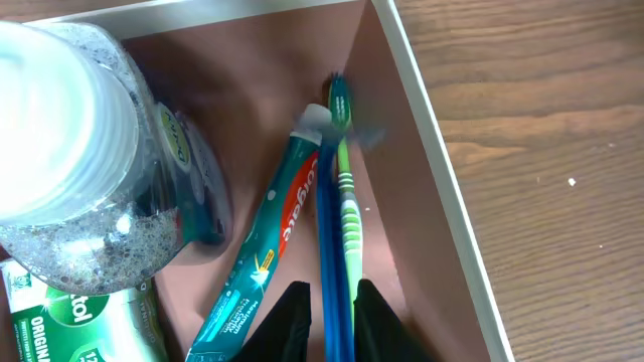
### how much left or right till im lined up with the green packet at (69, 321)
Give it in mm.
left by 110 millimetres

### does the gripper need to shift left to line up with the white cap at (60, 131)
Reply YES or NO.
YES

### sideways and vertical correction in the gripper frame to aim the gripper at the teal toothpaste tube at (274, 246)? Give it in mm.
left by 24 millimetres; down by 29 millimetres

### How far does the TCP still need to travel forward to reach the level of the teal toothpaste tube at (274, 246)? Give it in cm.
about 6.2 centimetres

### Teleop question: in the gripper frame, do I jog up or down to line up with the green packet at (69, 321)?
down

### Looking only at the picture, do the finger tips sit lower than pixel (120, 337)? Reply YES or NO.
NO

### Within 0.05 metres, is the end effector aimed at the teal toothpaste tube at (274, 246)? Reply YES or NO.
YES

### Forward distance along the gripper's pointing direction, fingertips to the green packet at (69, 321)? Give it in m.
about 0.029 metres

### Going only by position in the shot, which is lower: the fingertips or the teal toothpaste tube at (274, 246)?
the fingertips

